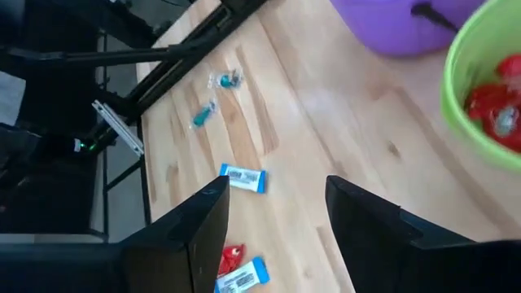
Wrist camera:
What horizontal-and-vertical displacement aligns the gripper with the purple bucket at 396,32?
=> 129 mm right, 69 mm up
Tell me the gap between the fingertips and the green bucket at 487,41.
=> 230 mm
How far back from the lens is the purple bucket at 396,32?
=> 267 mm
